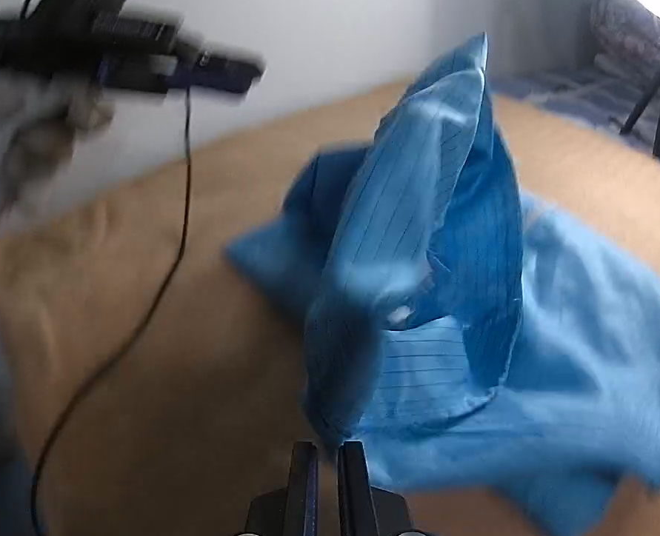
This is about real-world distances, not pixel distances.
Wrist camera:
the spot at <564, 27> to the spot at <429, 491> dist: 122.0 centimeters.
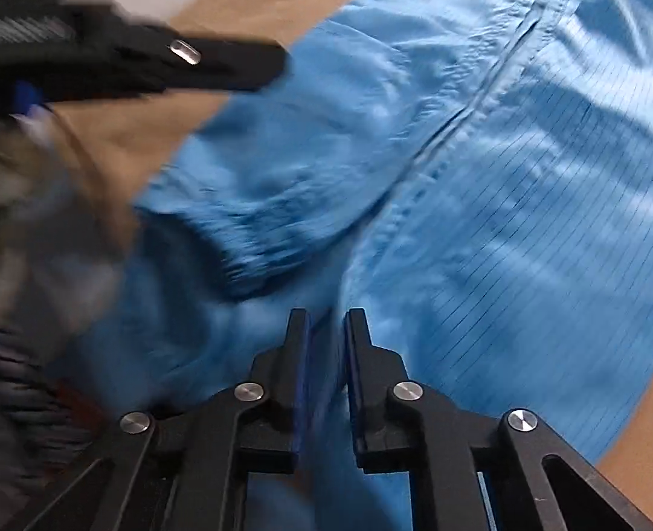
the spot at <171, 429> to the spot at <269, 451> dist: 2.1 centimeters.
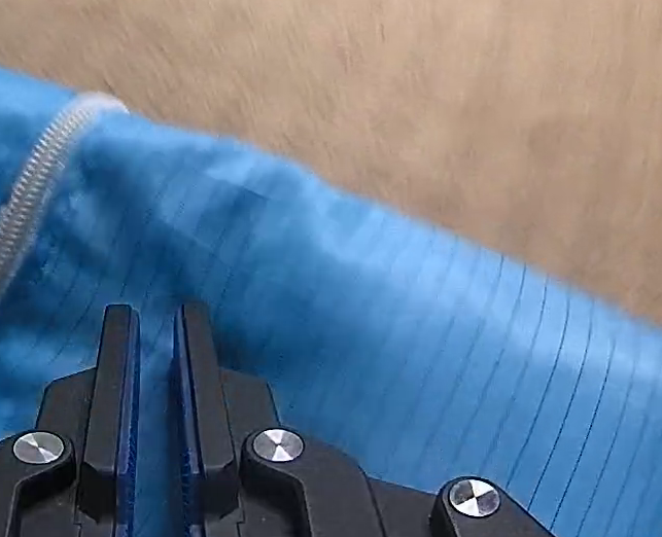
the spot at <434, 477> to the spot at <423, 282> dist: 4.0 centimeters.
